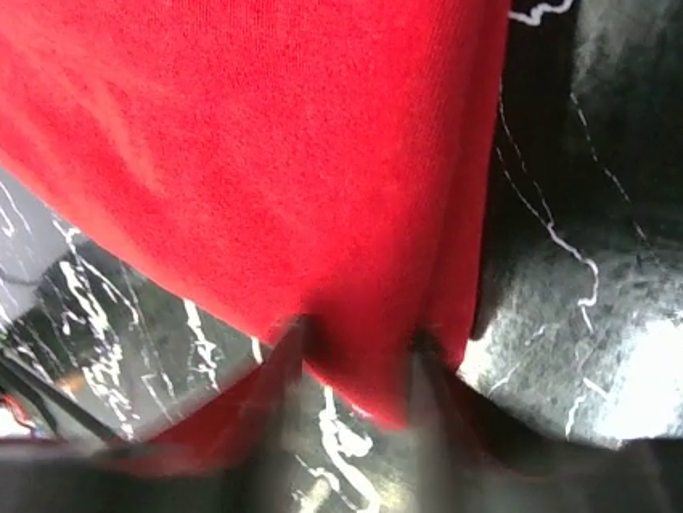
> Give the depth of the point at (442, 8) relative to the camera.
3.9 inches
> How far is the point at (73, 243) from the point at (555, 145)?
9.7 inches
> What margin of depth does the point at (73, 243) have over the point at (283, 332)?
6.5 inches
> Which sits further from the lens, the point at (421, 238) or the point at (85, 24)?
The point at (85, 24)
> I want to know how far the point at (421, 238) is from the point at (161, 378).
9.6 inches
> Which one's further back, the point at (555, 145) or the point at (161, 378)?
The point at (161, 378)
